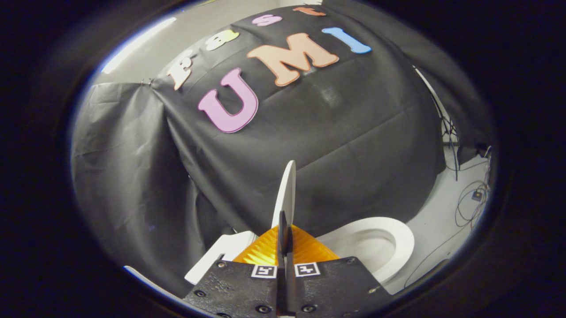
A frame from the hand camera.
est. distance the surface at (x=361, y=149) to the dark cloth wall at (x=336, y=145) ... 10.3 cm.
real distance the surface at (x=312, y=224) to the surface at (x=223, y=79) ... 87.4 cm.
the dark cloth wall at (x=336, y=145) depth from viewpoint ... 49.7 cm.
